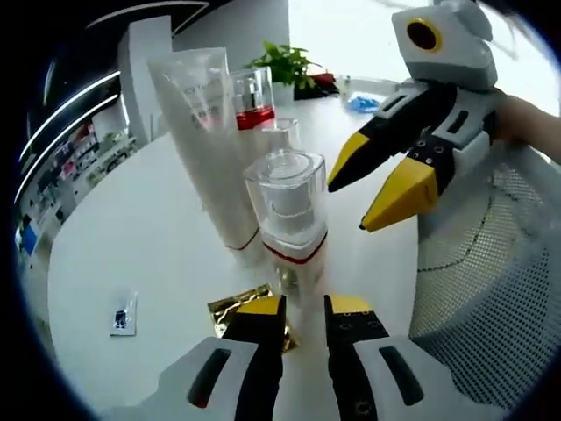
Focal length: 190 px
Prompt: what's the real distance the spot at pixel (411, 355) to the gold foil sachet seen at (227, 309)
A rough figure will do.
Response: Estimated: 146 millimetres.

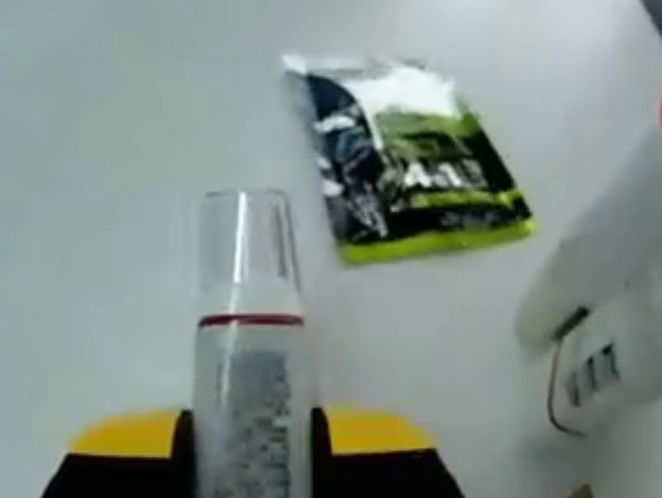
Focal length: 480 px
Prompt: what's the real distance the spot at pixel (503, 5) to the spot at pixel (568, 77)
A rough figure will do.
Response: Estimated: 125 millimetres.

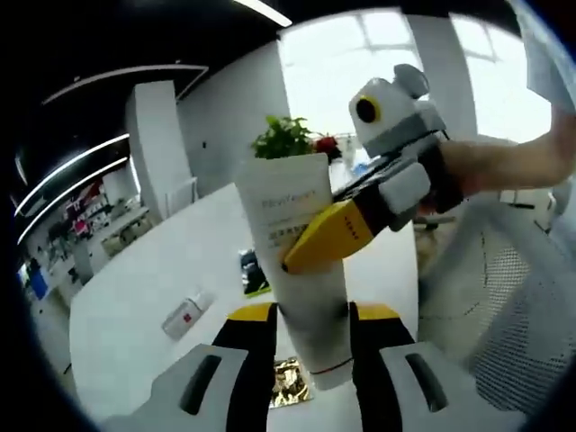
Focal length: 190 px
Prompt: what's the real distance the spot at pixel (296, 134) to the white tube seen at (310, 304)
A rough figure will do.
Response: Estimated: 961 millimetres.

